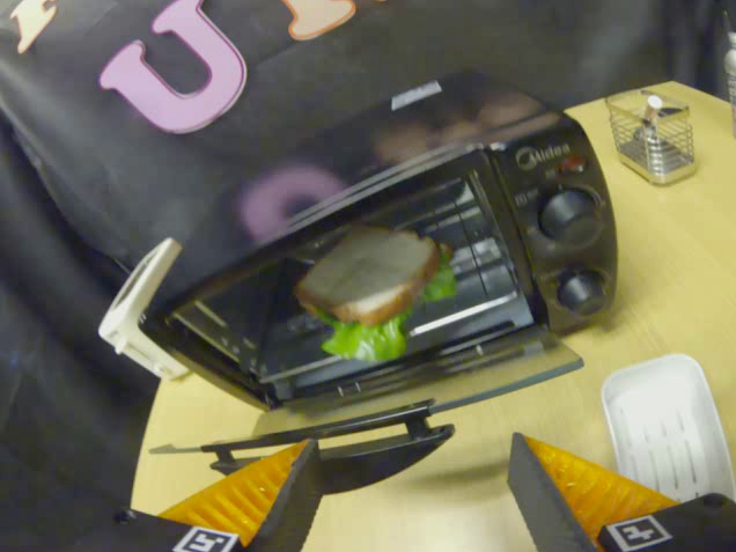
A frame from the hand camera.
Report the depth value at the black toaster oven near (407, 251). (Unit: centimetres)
~29.5 centimetres

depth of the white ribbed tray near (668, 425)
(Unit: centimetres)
~16.1 centimetres

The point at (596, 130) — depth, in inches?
~19.6 inches

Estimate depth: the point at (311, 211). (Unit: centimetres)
~22.0 centimetres

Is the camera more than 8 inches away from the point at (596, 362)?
yep

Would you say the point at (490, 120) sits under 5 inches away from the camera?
nope

